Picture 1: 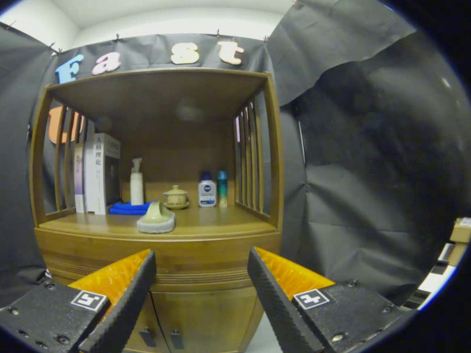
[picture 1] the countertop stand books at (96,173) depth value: 17.2 inches
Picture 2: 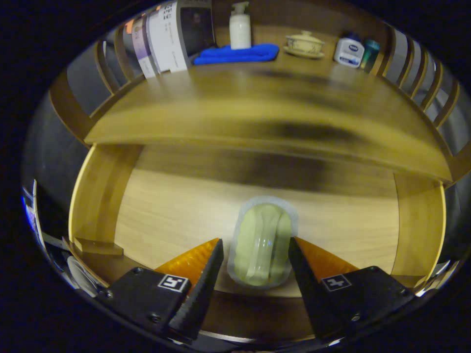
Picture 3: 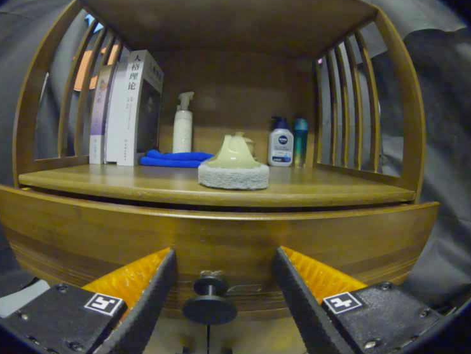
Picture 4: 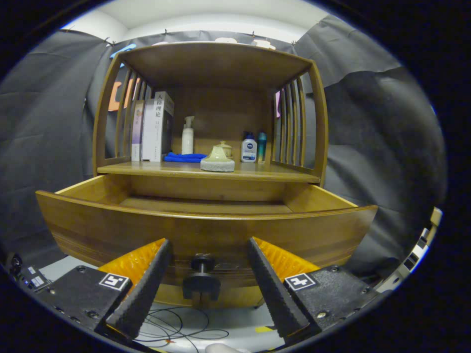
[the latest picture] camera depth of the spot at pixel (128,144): 16.8 inches
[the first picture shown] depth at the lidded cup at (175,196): 22.9 inches
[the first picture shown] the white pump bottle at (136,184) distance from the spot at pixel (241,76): 19.6 inches
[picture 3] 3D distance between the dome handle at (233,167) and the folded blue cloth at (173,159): 8.4 inches
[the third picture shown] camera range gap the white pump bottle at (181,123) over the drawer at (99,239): 12.6 inches
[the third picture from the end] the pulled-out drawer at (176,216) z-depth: 7.8 inches
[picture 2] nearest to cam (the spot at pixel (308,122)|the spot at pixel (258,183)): The spot at pixel (308,122)
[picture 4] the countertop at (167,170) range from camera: 12.3 inches
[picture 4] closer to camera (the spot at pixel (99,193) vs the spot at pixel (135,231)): The spot at pixel (135,231)
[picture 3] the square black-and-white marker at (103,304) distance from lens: 2.2 inches
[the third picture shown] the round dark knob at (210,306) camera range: 4.2 inches
